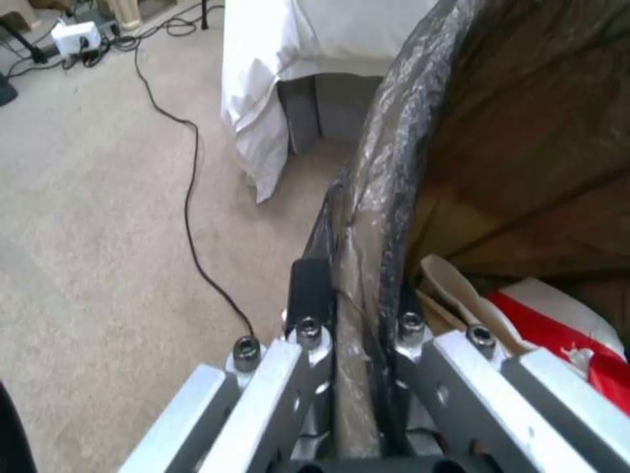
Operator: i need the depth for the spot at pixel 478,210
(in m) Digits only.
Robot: 0.221
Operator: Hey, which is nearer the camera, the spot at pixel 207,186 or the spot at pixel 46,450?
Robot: spot at pixel 46,450
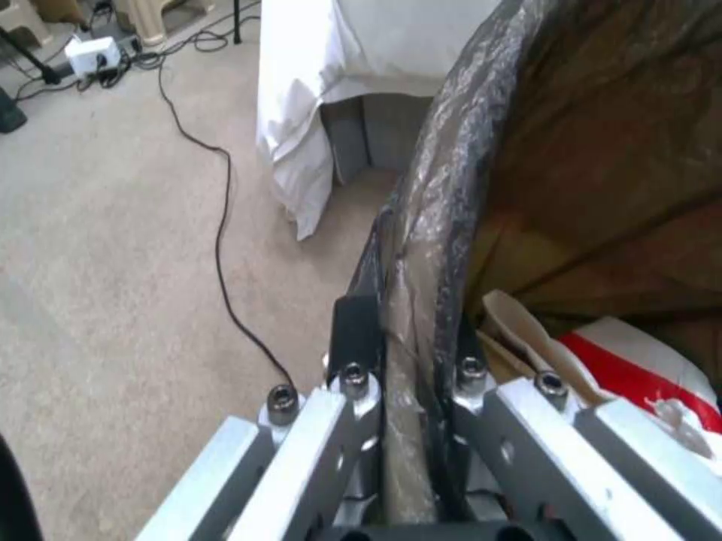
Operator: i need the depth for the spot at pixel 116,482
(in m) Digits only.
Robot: 0.565
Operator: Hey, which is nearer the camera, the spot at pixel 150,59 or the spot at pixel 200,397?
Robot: spot at pixel 200,397
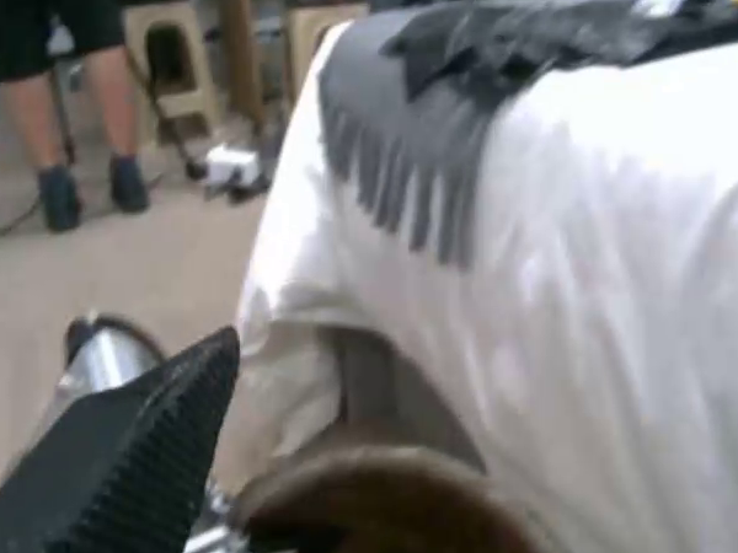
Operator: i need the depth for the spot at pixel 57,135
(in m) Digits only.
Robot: 1.966
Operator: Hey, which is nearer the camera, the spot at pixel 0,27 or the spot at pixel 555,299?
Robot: spot at pixel 555,299
